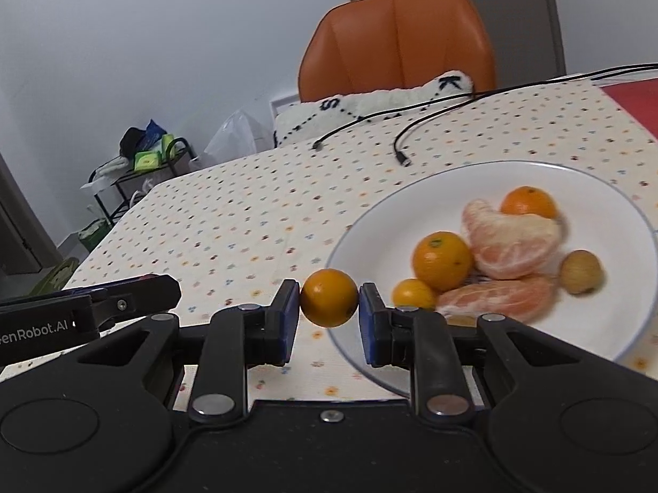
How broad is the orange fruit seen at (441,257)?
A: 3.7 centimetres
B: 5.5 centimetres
A
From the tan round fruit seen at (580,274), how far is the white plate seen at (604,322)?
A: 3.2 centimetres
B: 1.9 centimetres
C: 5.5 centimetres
A
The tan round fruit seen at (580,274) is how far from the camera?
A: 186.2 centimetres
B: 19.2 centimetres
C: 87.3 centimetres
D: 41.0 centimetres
B
